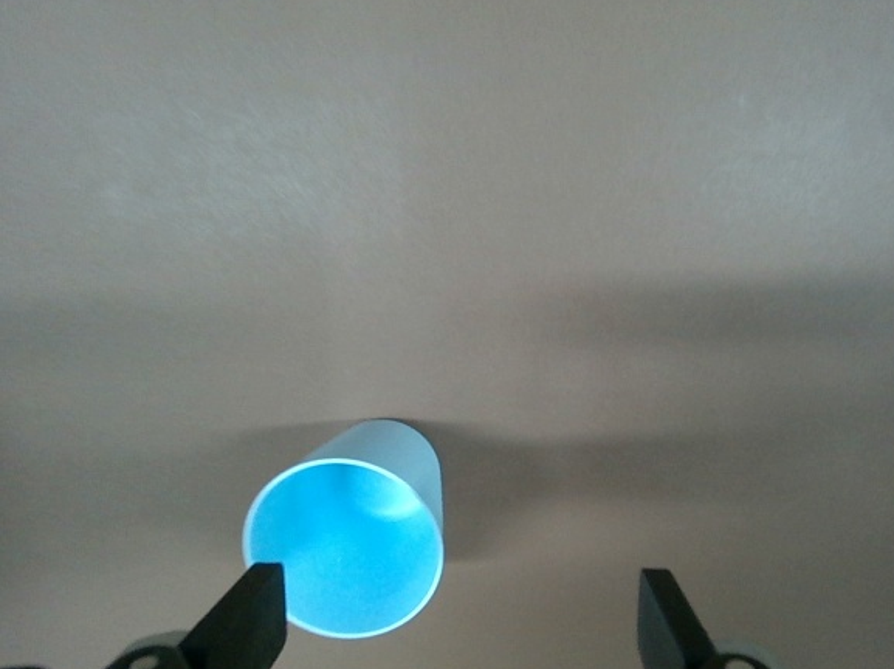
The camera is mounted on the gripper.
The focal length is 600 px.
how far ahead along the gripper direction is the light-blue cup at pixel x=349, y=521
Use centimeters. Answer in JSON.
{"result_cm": 13.4}

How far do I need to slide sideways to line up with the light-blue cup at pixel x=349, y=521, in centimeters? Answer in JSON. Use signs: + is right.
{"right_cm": -6.6}

